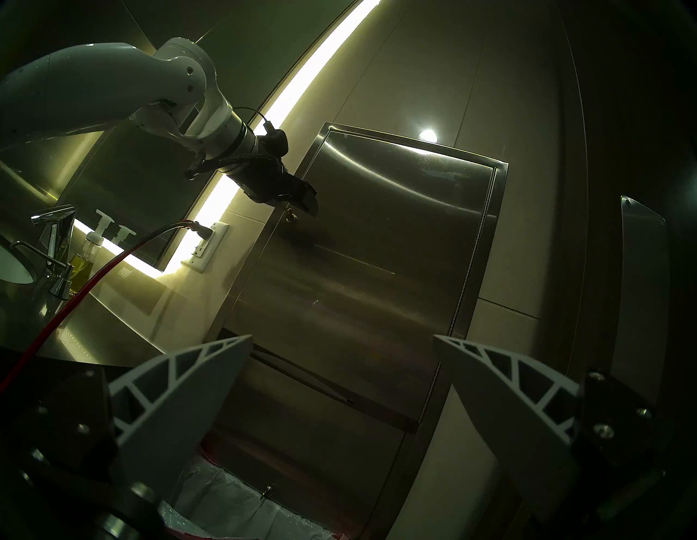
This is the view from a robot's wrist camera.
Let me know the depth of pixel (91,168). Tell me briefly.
About 26.7 in from the camera.
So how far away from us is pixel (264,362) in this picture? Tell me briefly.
Roughly 18.4 in.
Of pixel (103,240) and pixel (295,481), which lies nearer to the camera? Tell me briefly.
Going with pixel (295,481).
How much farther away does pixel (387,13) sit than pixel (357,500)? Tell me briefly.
by 16.6 in
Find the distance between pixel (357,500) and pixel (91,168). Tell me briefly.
Roughly 43.7 in in a straight line.
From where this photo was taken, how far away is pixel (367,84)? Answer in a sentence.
It's roughly 26.5 in from the lens.
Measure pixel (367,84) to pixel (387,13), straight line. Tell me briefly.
Roughly 18.1 in in a straight line.
